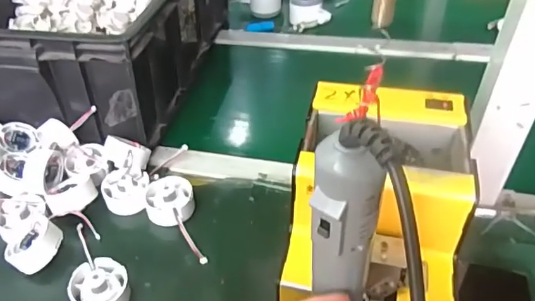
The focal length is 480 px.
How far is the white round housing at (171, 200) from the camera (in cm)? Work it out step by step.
Edges: (170, 175), (170, 227)
Physical span ≈ 5.9 cm
Span in pixels = 227 - 175 = 52 px
Distance from the camera = focal length * physical span / span in pixels = 480 * 5.9 / 52 = 54.5 cm
